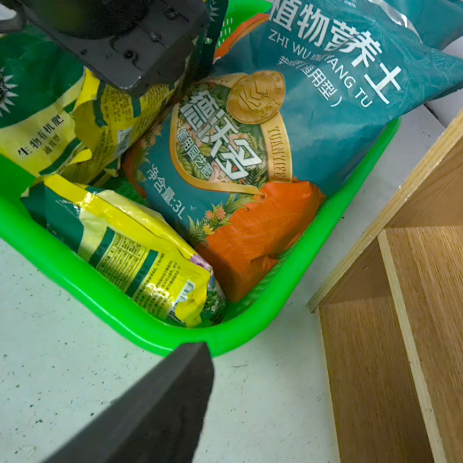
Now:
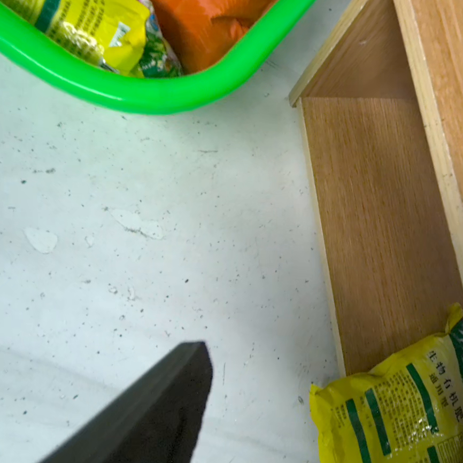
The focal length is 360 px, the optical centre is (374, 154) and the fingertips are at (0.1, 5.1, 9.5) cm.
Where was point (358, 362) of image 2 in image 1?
out of view
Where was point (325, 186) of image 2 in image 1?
[340, 392]
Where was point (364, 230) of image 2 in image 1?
[377, 439]
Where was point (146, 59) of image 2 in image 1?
[203, 305]
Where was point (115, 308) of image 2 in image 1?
out of view
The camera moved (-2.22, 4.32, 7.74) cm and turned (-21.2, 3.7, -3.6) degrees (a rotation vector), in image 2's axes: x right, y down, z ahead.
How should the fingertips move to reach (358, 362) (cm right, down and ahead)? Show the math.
Match in image 1: out of view, so can't triangulate
Estimated depth ≈ 27.1 cm
Right of the camera ≈ -1.2 cm
Down from the camera ≈ 14.6 cm
Offset = (right, down, depth) - fingertips = (-1.2, 14.6, 27.1) - (0.1, 5.1, 9.5) = (-1.3, 9.5, 17.6) cm
Between the fingers? no
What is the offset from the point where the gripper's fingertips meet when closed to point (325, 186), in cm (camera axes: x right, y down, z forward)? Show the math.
Match in image 1: (340, 392)
Lens distortion: small, but non-square pixels can throw off triangulation
Estimated depth ≈ 29.7 cm
Right of the camera ≈ -4.0 cm
Down from the camera ≈ 2.4 cm
Offset = (right, down, depth) - fingertips = (-4.0, 2.4, 29.7) - (0.1, 5.1, 9.5) = (-4.1, -2.7, 20.2) cm
Between the fingers? no
